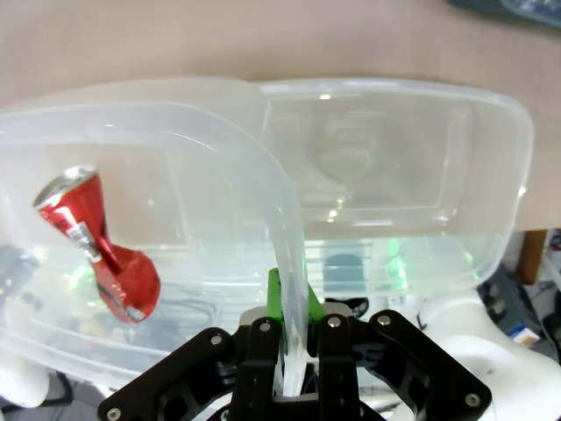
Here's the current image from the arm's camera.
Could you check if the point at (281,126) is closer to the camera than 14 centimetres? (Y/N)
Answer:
N.
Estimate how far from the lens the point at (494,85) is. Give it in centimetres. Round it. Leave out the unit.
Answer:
28
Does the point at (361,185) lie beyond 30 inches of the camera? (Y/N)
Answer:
N.
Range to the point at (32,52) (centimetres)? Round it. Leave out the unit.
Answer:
29
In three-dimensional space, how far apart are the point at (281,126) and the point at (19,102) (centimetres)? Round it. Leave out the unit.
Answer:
39
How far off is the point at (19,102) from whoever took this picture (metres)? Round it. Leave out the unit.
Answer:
0.33
